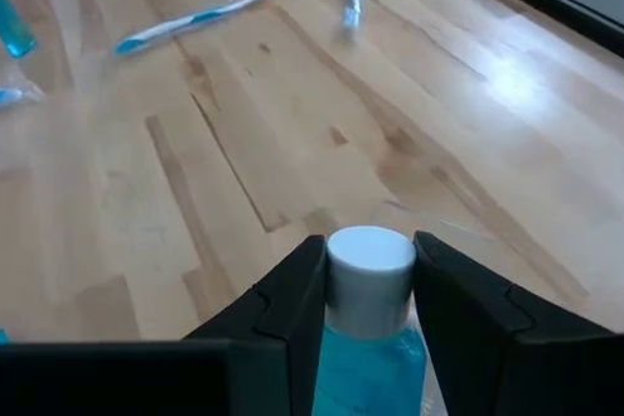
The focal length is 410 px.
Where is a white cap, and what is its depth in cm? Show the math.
Position in the image: (371, 252)
Endpoints: (369, 338), (372, 226)
Span in the image = √((372 − 369)² + (338 − 226)²) = 112 px
Physical span ≈ 2.8 cm
Depth = focal length × physical span / span in the image = 410 × 2.8 / 112 = 10.2 cm
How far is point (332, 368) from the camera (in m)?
0.106
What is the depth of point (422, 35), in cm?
40.6
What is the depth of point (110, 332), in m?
0.228
